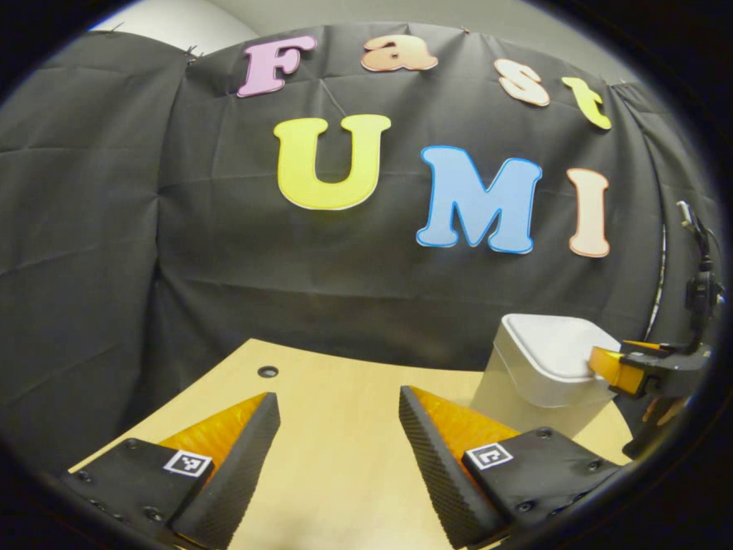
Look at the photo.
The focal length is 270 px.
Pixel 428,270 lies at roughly 75.4 centimetres from the camera.
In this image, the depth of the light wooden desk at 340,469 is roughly 33.6 centimetres.
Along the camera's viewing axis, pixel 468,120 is 67.4 centimetres out.
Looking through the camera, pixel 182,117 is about 68.6 centimetres away.
